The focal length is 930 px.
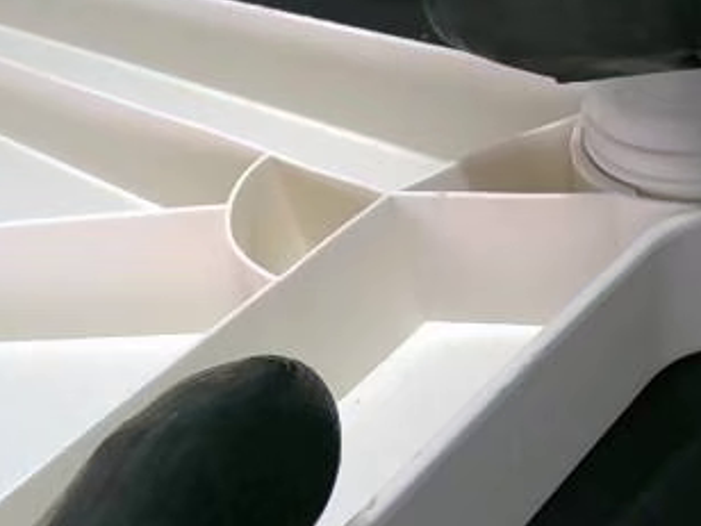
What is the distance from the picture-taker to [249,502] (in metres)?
0.067

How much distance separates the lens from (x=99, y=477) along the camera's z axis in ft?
0.203

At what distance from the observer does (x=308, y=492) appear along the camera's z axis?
0.073 m

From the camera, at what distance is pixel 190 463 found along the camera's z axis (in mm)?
64
